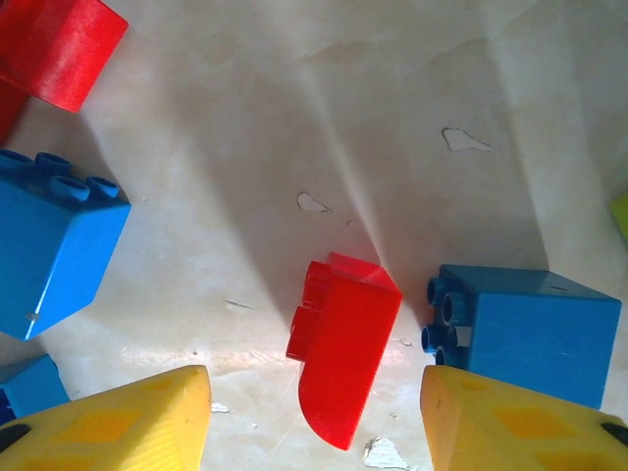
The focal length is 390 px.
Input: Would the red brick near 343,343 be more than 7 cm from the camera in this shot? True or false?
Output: true
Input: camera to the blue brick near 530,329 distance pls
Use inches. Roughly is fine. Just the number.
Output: 4
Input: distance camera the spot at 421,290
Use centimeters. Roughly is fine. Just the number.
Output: 13
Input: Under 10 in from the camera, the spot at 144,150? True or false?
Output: true
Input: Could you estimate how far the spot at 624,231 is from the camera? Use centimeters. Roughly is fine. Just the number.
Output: 12
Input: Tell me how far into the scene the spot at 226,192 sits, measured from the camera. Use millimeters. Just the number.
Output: 126
